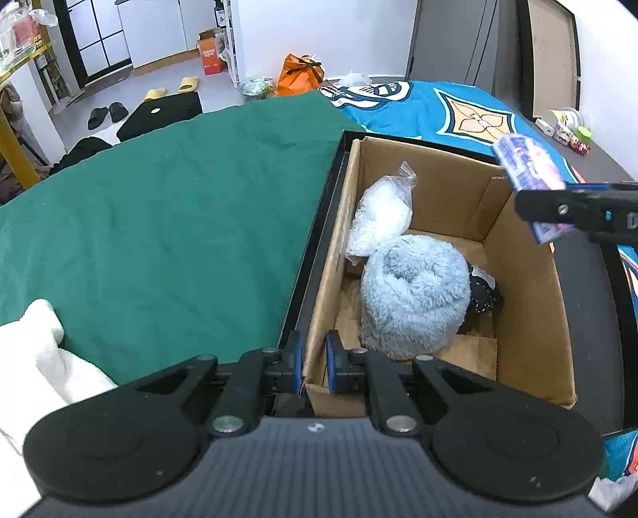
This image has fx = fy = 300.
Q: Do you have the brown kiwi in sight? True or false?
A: False
Q: Give the pixel coordinates of the rolled pale-blue fleece.
A: (415, 291)
